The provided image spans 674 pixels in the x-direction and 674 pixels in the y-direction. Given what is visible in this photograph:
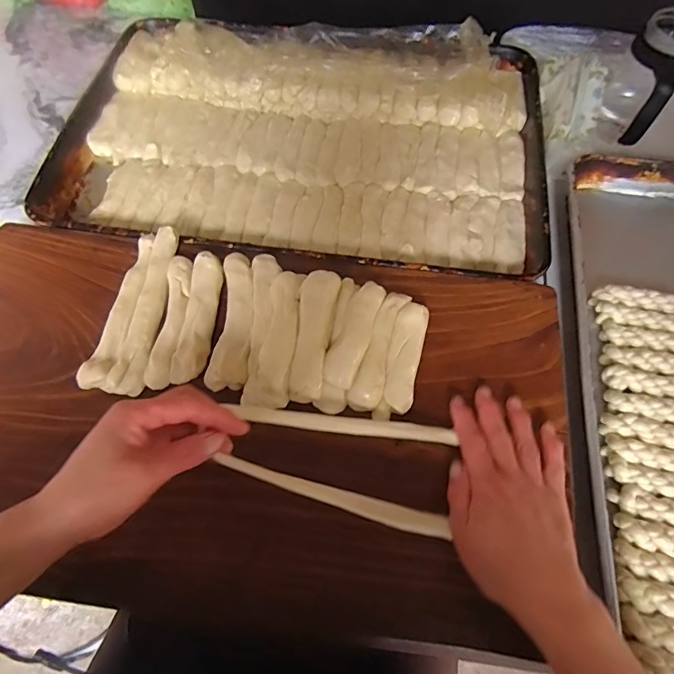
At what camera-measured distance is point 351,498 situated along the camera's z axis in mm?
368

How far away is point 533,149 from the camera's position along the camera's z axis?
583mm

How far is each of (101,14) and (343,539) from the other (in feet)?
2.97

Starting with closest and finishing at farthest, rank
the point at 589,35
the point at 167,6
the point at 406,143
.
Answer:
the point at 406,143 < the point at 589,35 < the point at 167,6

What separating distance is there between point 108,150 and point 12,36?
1.196ft

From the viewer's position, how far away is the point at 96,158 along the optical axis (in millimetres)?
614

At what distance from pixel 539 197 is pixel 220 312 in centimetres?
39.1

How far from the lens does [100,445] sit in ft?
0.96

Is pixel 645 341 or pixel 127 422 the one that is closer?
pixel 127 422

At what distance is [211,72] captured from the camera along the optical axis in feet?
2.08

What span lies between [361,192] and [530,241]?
210 millimetres

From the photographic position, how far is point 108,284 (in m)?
0.46

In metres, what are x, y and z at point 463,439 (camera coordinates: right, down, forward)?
(0.105, 0.085, 0.377)

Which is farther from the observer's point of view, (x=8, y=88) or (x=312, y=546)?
(x=8, y=88)

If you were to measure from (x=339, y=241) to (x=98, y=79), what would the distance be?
0.43 meters

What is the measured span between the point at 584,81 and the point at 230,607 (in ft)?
2.34

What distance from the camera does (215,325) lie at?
1.454 ft

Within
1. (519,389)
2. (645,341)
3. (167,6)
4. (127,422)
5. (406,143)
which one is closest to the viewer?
(127,422)

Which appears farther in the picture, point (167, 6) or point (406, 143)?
point (167, 6)

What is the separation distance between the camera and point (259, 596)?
37.3 centimetres

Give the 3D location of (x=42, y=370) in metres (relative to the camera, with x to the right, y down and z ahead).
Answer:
(-0.280, 0.032, 0.429)

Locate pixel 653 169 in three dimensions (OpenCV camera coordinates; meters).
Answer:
(0.386, -0.205, 0.559)

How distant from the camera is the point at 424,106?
0.62m
